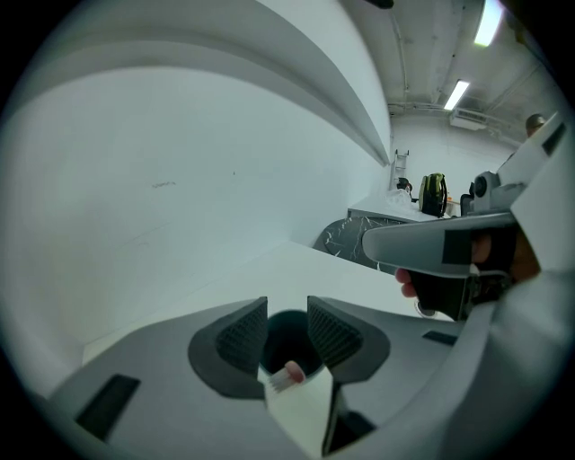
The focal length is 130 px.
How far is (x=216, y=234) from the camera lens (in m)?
0.339

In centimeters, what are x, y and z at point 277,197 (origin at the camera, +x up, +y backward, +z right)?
(12.2, -47.5, -4.2)

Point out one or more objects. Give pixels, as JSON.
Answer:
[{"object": "cup", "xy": [290, 346]}, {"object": "toothbrush", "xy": [292, 370]}]

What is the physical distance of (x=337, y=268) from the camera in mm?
401

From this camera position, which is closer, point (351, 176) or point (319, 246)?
point (319, 246)

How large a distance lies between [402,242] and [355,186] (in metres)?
1.285

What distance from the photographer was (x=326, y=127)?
0.602 m

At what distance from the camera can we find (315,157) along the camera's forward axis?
0.593 meters

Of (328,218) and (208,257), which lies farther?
(328,218)

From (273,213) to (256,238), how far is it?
10.9 cm

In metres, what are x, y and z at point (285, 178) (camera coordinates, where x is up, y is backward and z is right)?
(0.196, -0.481, -0.014)

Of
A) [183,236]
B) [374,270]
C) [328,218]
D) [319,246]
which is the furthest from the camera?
[328,218]

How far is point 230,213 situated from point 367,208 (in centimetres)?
111.0

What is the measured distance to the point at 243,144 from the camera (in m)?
0.326

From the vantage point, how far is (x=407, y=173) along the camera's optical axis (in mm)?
3044

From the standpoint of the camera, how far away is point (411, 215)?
898 millimetres

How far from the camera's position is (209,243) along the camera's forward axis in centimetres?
33.0

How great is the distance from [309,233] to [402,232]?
0.637 meters
